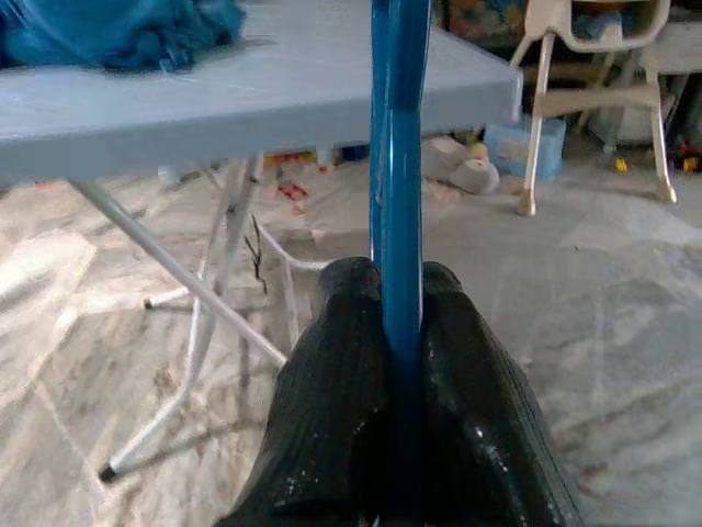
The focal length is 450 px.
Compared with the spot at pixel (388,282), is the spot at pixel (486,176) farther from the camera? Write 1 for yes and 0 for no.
1

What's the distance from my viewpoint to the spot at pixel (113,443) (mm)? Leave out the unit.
934

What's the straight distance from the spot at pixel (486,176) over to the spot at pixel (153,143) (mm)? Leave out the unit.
1412

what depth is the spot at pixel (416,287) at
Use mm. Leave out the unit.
68

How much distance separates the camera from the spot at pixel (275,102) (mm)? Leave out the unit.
361

